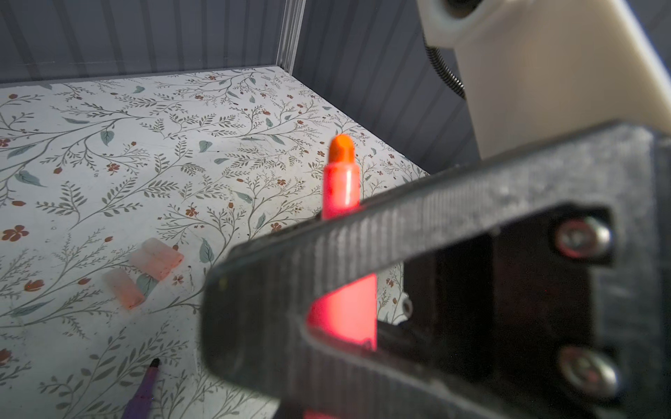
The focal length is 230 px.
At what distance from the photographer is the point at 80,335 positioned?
0.633ft

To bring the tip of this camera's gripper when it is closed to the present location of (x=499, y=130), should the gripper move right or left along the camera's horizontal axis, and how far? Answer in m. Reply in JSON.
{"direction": "right", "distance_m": 0.062}

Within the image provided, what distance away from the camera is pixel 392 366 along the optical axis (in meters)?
0.038

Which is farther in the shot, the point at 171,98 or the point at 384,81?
the point at 384,81

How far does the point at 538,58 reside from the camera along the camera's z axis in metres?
0.068

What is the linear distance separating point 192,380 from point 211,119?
1.263ft

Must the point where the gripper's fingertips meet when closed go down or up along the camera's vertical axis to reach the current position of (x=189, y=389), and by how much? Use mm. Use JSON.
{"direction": "down", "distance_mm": 89}

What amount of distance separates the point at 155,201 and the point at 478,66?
0.345 m

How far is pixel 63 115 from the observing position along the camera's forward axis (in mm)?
321

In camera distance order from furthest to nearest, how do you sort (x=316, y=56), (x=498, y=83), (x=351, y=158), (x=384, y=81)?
1. (x=316, y=56)
2. (x=384, y=81)
3. (x=498, y=83)
4. (x=351, y=158)

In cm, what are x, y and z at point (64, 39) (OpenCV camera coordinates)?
(-42.5, -24.9, 36.8)

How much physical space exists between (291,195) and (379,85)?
42.5cm

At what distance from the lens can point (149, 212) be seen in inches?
11.00

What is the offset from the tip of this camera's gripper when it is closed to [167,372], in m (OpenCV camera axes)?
(-0.142, 0.077, 0.104)

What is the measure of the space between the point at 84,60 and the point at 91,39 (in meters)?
0.035

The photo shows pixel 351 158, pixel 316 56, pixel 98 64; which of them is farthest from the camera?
pixel 316 56

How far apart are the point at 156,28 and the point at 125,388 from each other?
55.7cm

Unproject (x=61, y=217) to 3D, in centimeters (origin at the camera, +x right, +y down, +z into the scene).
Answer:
(-28.4, 0.7, 24.3)

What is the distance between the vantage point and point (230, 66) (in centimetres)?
61.9

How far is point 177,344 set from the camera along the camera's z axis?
21.2 cm

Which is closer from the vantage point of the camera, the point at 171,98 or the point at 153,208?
the point at 153,208

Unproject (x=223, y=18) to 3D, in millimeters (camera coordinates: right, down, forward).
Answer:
(-255, -407, 535)

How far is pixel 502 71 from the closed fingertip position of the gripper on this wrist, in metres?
0.110

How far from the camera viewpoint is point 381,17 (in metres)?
0.558

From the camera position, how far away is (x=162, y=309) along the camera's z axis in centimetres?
22.4

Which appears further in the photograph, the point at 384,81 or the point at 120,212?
the point at 384,81

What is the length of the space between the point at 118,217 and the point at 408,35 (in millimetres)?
629
